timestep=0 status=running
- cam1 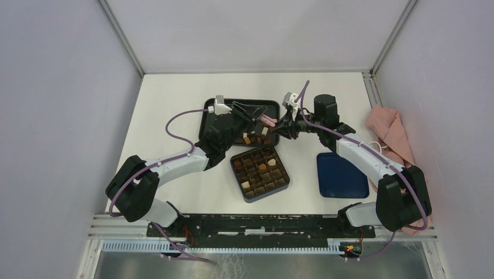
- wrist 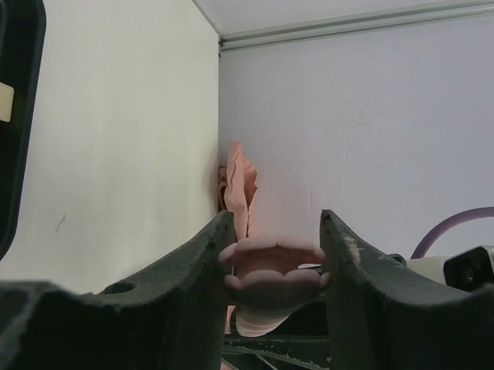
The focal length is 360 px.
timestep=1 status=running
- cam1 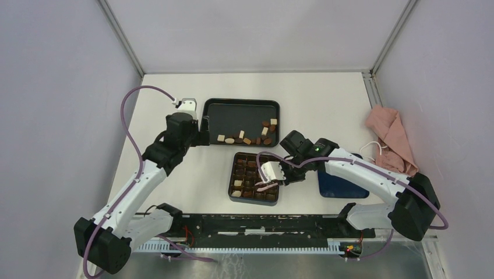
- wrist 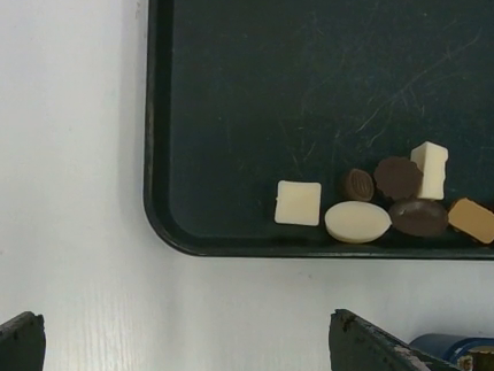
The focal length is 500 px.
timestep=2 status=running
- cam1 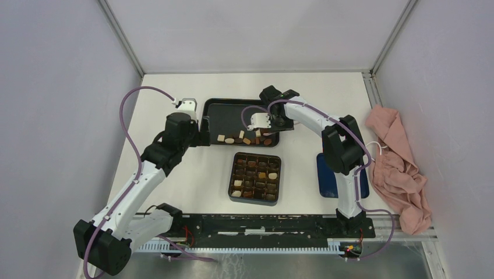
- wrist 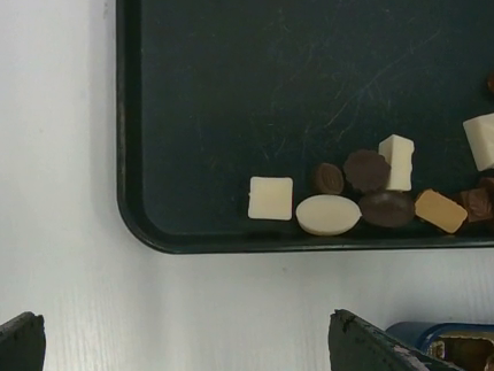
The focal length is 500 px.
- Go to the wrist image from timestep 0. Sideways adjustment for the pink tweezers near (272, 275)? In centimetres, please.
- left 0.1 centimeters
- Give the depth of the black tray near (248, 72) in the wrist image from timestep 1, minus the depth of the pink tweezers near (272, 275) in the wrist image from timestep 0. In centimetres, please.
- 23.1 centimeters
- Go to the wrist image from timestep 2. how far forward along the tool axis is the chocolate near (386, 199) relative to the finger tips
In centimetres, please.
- 14.9 centimeters
